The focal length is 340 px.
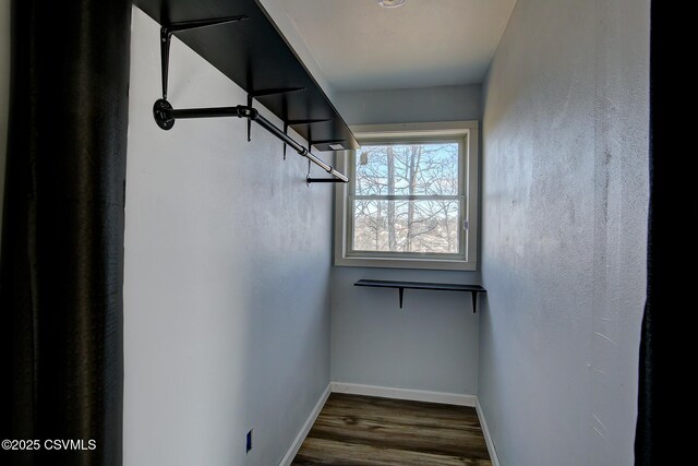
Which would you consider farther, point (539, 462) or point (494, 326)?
point (494, 326)

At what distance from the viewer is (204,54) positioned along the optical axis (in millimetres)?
1161

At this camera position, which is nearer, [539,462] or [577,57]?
[577,57]

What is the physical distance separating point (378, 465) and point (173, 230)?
74.8 inches

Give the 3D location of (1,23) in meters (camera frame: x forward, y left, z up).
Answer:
(0.61, 0.63, 0.38)

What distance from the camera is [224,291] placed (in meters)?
1.36

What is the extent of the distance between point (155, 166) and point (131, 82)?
224 millimetres

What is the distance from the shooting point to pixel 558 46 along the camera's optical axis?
1.13m

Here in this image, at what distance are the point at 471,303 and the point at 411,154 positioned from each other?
139 cm

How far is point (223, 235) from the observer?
1340mm

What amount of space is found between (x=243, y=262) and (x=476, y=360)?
2.22 metres

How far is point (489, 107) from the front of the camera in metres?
2.43

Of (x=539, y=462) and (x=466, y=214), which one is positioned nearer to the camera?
(x=539, y=462)

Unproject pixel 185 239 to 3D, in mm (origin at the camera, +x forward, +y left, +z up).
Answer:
(1117, 541, -22)

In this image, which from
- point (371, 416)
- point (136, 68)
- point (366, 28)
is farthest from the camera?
point (371, 416)

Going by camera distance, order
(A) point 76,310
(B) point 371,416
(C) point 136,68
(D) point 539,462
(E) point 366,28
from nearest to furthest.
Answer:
(A) point 76,310, (C) point 136,68, (D) point 539,462, (E) point 366,28, (B) point 371,416

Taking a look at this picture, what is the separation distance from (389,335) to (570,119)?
2.31m

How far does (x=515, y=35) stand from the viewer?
1734mm

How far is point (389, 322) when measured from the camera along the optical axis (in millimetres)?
2953

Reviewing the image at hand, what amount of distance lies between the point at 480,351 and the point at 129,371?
2543mm

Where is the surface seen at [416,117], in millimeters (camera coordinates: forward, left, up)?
(2877, -574, 989)

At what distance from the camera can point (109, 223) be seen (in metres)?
0.67

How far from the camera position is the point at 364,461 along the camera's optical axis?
210cm
